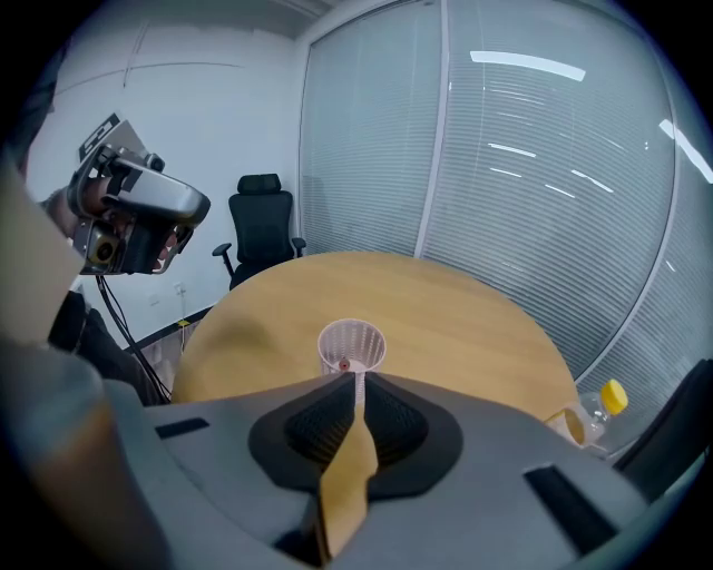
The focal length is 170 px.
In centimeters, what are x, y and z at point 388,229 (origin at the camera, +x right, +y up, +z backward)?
(16.5, 32.6, -88.3)

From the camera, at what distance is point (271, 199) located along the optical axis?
1.152 meters

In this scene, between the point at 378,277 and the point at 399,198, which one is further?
the point at 399,198

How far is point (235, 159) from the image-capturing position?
0.910 metres

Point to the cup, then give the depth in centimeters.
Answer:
(351, 345), 25.3 centimeters

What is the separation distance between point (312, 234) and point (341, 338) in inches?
48.83

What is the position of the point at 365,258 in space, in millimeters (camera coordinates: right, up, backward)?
(33, 130, -709)

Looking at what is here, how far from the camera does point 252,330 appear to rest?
31.9 centimetres

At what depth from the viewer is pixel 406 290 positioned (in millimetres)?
514

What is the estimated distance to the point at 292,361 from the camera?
0.271 m

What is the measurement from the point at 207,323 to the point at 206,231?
1.218 metres

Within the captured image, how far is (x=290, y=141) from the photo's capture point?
3.402 ft

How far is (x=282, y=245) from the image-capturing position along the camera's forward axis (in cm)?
131.4

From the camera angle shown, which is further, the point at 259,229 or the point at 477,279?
the point at 259,229

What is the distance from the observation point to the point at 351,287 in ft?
1.636

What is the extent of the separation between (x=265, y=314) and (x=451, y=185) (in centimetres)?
84.0

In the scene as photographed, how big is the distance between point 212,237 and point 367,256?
1286mm

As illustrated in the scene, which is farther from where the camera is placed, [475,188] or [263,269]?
[263,269]
